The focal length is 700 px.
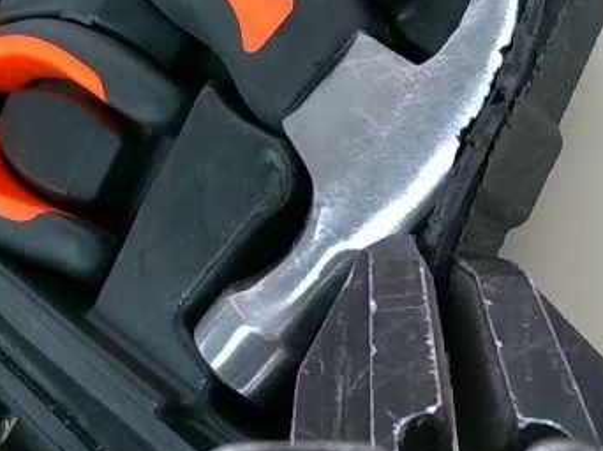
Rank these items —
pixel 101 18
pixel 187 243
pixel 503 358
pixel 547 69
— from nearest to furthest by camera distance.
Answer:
pixel 503 358 < pixel 547 69 < pixel 187 243 < pixel 101 18

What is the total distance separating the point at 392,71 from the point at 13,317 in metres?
0.074

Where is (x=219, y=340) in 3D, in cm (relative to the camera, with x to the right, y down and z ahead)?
(-1.1, 1.7, 10.4)

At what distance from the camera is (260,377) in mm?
101

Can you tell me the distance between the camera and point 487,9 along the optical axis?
88 millimetres

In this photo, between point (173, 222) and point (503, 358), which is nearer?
point (503, 358)

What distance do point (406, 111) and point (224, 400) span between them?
0.161ft

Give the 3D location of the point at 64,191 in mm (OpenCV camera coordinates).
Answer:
(-49, -7, 156)

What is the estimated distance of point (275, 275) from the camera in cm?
10.2

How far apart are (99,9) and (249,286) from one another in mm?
89

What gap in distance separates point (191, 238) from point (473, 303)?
0.226ft

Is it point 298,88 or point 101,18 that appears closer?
point 298,88

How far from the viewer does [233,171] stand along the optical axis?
0.129 meters

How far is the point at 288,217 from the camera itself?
0.116m

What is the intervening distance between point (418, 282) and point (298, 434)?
0.024m

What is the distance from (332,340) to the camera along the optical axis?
2.68 inches

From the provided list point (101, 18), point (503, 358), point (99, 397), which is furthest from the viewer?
point (101, 18)

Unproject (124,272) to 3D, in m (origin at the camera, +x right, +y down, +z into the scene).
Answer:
(-0.030, 0.008, 0.127)

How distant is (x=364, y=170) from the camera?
0.096m

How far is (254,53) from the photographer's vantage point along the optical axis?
0.131 meters

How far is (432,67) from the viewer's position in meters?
0.092

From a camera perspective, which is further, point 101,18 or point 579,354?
point 101,18

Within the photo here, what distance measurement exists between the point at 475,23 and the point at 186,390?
0.214ft
